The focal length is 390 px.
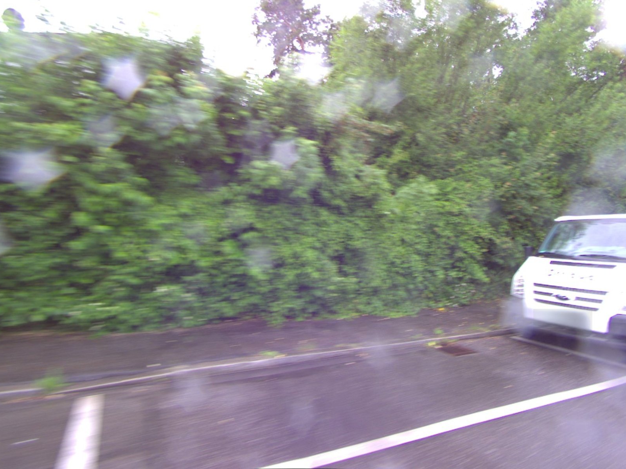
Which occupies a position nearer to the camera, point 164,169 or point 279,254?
point 164,169

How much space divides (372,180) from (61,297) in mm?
5223

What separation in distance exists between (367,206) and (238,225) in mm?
2830

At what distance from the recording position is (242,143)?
658 cm

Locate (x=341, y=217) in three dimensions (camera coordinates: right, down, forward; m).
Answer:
(0.53, -0.31, 7.29)

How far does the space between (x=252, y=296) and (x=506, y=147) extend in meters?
6.94

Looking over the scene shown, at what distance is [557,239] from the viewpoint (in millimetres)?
5443

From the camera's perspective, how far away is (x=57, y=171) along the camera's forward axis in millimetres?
4775

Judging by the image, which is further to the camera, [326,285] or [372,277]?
[372,277]

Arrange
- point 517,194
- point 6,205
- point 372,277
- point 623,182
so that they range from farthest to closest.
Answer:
point 623,182, point 517,194, point 372,277, point 6,205

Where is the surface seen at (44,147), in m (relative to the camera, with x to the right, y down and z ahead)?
(-3.34, -1.04, 4.69)

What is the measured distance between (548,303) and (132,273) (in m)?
5.67

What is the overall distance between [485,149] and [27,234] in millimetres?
9108

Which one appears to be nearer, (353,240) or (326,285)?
(326,285)

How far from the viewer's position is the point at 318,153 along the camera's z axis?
278 inches

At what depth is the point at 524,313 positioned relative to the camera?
5638mm

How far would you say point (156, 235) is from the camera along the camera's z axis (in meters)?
5.31

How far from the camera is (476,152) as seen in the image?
9101 millimetres

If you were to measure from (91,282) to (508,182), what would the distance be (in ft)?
26.4

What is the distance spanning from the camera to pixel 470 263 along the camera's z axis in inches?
323

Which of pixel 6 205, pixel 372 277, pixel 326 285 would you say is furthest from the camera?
pixel 372 277

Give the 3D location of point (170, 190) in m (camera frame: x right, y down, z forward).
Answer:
(-2.20, -0.65, 5.87)

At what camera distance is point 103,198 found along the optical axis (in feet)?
16.1
